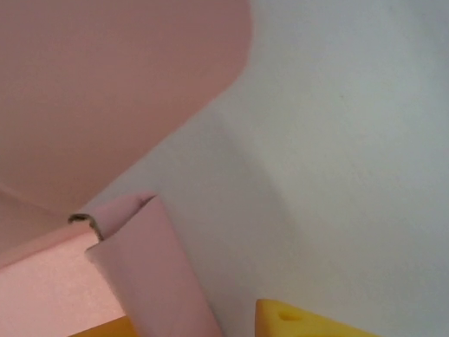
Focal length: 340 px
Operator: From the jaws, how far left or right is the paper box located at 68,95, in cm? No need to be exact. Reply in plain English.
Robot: The left/right displacement of the paper box located at 68,95 relative to the tool tip is 4 cm to the left.
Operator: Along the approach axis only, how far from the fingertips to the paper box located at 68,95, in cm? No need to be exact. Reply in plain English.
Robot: The paper box located at 68,95 lies ahead of the gripper tips, along the gripper axis, by 2 cm.
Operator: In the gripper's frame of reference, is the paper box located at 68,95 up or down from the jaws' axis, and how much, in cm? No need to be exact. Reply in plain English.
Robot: According to the wrist camera, the paper box located at 68,95 sits relative to the claw's center line at 6 cm up.
